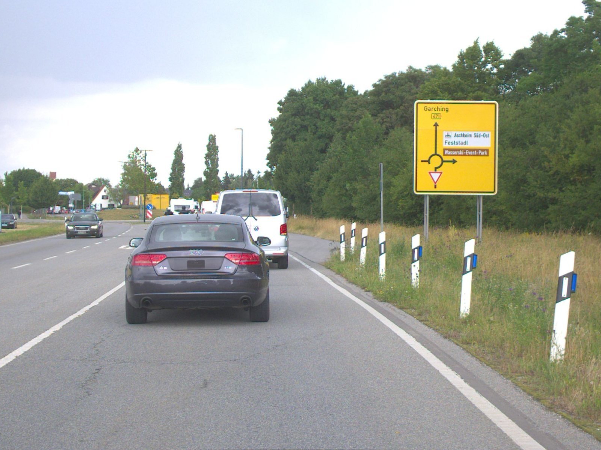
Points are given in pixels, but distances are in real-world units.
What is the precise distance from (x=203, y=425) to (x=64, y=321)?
8341mm

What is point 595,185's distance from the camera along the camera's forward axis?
1887 inches

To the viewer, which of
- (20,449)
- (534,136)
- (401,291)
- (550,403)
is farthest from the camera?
(534,136)

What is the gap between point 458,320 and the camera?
16.1 metres

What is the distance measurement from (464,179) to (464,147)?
3.30 feet

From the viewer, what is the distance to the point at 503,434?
8595 millimetres

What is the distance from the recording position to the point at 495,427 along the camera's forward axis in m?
8.81

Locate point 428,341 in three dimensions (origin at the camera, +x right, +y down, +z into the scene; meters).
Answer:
(1.41, 1.28, 14.26)

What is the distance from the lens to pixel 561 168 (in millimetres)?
50566

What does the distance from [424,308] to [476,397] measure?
845cm

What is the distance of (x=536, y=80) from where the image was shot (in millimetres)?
78847

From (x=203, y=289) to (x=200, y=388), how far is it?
15.5ft

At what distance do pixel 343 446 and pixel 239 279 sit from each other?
7.42m

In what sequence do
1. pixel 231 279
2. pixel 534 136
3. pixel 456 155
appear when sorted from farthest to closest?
1. pixel 534 136
2. pixel 456 155
3. pixel 231 279

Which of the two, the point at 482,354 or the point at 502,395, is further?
the point at 482,354

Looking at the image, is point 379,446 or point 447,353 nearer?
point 379,446

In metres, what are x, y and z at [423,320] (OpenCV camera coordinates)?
(1.60, 1.23, 16.81)

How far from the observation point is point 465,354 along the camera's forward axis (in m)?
13.1

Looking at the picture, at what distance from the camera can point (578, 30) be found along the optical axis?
79.3 meters

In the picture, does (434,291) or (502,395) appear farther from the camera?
(434,291)

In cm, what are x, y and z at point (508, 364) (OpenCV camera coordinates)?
(193, 128, 1195)

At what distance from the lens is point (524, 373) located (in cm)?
1142

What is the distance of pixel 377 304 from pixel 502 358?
7.10 metres
